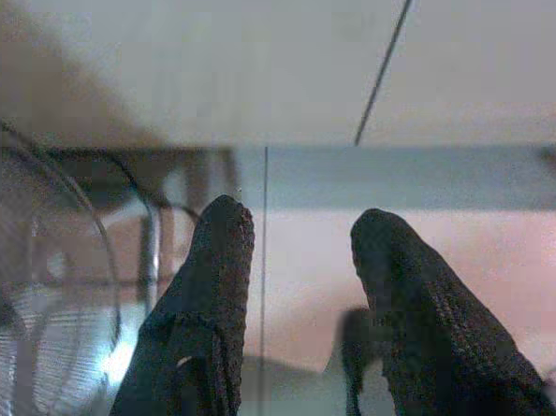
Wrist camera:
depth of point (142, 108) 47.6 cm
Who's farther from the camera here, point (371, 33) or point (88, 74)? point (88, 74)
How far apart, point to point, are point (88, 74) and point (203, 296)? 41.5 cm
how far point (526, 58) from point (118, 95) 42.8 cm
